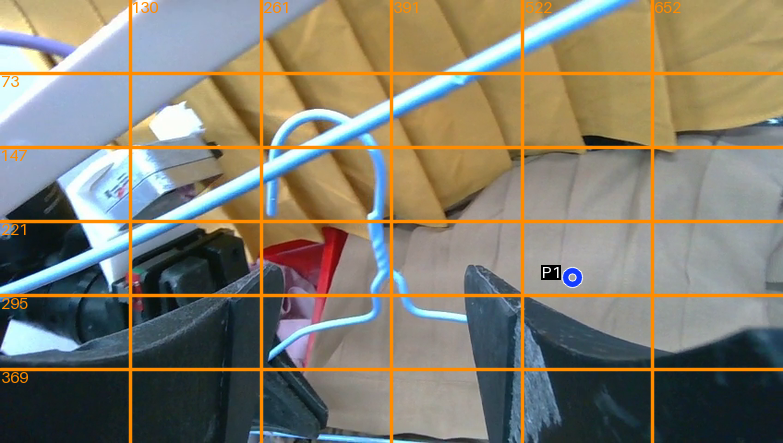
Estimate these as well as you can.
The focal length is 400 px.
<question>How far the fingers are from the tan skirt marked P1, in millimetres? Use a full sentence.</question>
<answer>From the fingertips, the distance to the tan skirt marked P1 comes to 234 millimetres.</answer>
